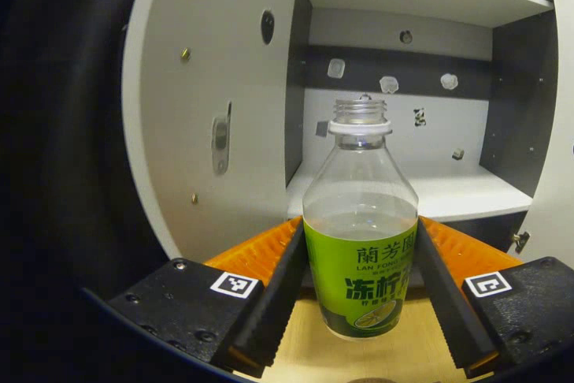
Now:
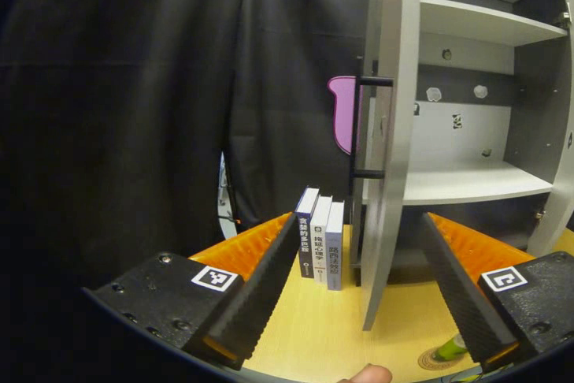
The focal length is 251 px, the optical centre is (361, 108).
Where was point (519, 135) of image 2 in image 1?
[497, 136]
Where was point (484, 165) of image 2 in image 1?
[454, 171]
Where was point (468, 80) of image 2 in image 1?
[433, 68]
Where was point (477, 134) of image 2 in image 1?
[445, 133]
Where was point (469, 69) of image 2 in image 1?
[435, 55]
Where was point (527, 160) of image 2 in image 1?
[505, 166]
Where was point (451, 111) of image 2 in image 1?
[412, 105]
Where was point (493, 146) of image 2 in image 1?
[466, 147]
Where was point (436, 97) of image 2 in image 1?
[392, 88]
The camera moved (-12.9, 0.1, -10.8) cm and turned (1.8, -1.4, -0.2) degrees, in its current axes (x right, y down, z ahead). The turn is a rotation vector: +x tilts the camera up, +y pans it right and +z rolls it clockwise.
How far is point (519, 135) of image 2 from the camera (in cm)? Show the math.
Same point in image 1: (497, 136)
Lens distortion: too large to triangulate
Estimated depth ≈ 65.7 cm
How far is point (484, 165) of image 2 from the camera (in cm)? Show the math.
Same point in image 1: (454, 171)
Lens distortion: too large to triangulate
Estimated depth ≈ 68.4 cm
